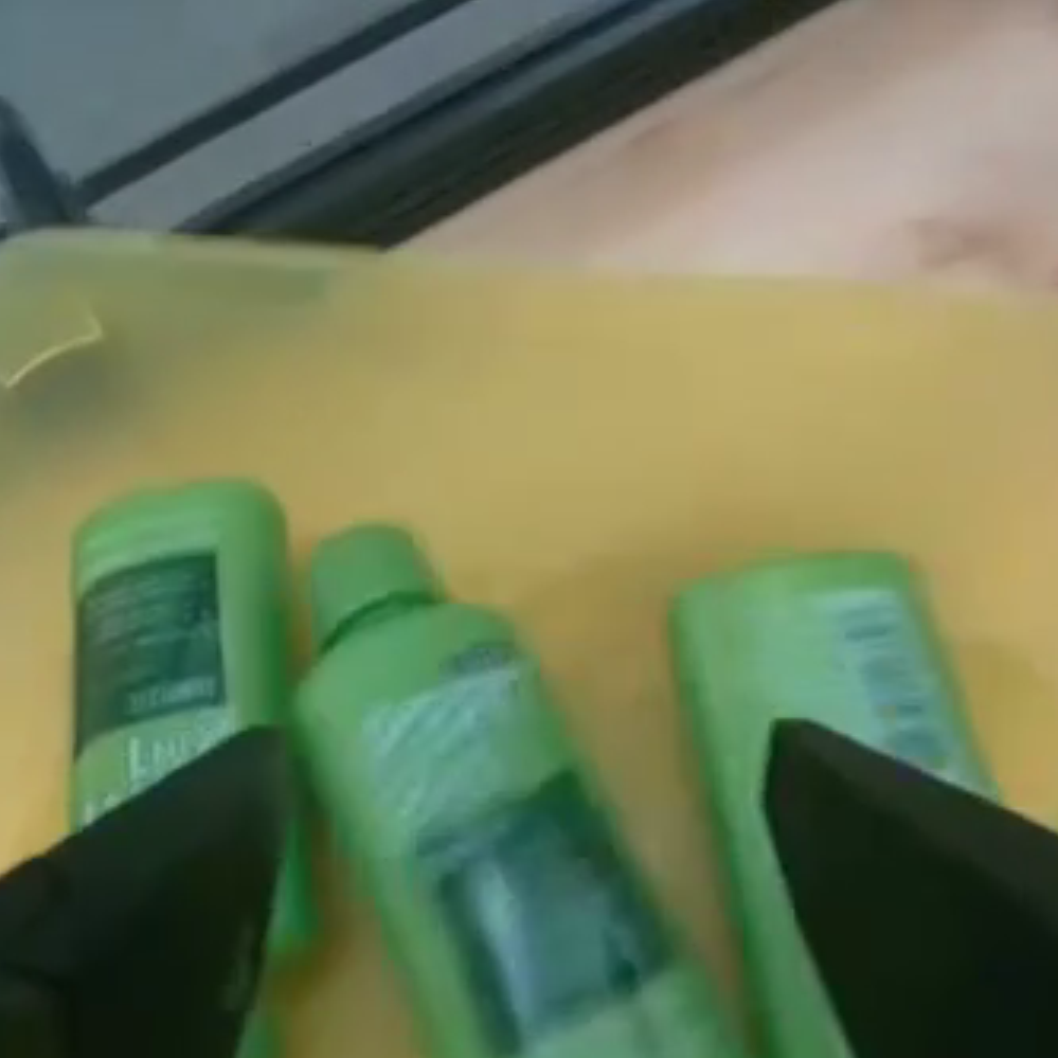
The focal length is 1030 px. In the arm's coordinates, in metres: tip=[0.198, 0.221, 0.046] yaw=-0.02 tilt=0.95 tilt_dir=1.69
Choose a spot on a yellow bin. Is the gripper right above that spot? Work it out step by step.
Yellow bin: pixel (697, 408)
Going straight down, the gripper lands at: (557, 809)
Error right in the image ~ 0.029 m
Error up in the image ~ 0.097 m
Image right, in the arm's axes = (cos(yaw), sin(yaw)) = (cos(-0.02), sin(-0.02)) = (1.000, -0.020)
Image up, in the arm's axes = (-sin(yaw), cos(yaw)) = (0.020, 1.000)
Move = error right * image right + error up * image up = 0.029 * (1.000, -0.020) + 0.097 * (0.020, 1.000) = (0.031, 0.096) m
New position = tip + move = (0.198, 0.221) + (0.031, 0.096) = (0.229, 0.317) m
Length of the move = sqrt(0.031**2 + 0.096**2) = 0.101 m
Lined up (within 0.02 m)? 0.101 >= 0.02, so no
